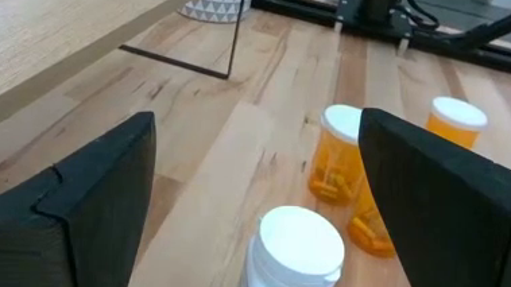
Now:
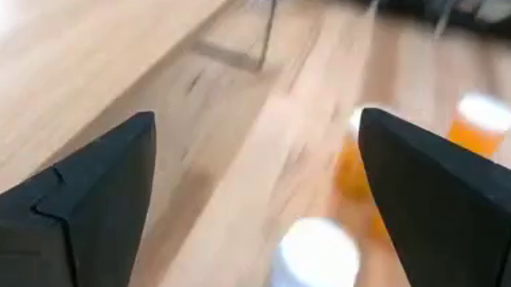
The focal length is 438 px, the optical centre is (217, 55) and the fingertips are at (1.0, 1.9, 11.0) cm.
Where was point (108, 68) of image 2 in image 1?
[62, 29]
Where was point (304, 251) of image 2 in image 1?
[285, 233]
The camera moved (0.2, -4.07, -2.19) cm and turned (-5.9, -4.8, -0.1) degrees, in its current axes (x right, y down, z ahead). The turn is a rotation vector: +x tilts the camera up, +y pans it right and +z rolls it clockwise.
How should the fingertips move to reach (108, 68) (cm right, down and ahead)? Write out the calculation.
Match in image 1: (62, 29)
Lens distortion: small
Corrected for the turn = (62, 29) rotated by (5.9, 4.8, 0.1) degrees = (101, -16)
Shift in y = -16 − 68 = -84 px
Pixels from centre = -16 − 55 = -71 px
Depth = (focal length × move down − pixels from centre × move ahead) ÷ shift = (438 × (-4.07) − (-71) × (-2.19)) ÷ (-84) = (-1782.66 − 155.49) ÷ (-84) = -1938.15 ÷ (-84) = 23.1 cm
Right of the camera = (x − centre x) × depth ÷ focal length = (108 − 217) × 23.1 ÷ 438 = -5.7 cm
Down from the camera = (y − centre y) × depth ÷ focal length = (68 − 55) × 23.1 ÷ 438 = 0.7 cm
From the fingertips = (right, down, depth) − fingertips = (-5.7, 0.7, 23.1) − (1.0, 1.9, 11.0) = (-6.7, -1.2, 12.1) cm
Between the fingers? no
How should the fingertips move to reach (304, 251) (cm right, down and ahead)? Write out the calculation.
Match in image 1: (285, 233)
Lens distortion: small
Corrected for the turn = (285, 233) rotated by (5.9, 4.8, 0.1) degrees = (320, 185)
Shift in y = 185 − 251 = -66 px
Pixels from centre = 185 − 55 = 130 px
Depth = (focal length × move down − pixels from centre × move ahead) ÷ shift = (438 × (-4.07) − 130 × (-2.19)) ÷ (-66) = (-1782.66 − (-284.7)) ÷ (-66) = -1497.96 ÷ (-66) = 22.7 cm
Right of the camera = (x − centre x) × depth ÷ focal length = (304 − 217) × 22.7 ÷ 438 = 4.5 cm
Down from the camera = (y − centre y) × depth ÷ focal length = (251 − 55) × 22.7 ÷ 438 = 10.2 cm
From the fingertips = (right, down, depth) − fingertips = (4.5, 10.2, 22.7) − (1.0, 1.9, 11.0) = (3.5, 8.3, 11.7) cm
Between the fingers? no
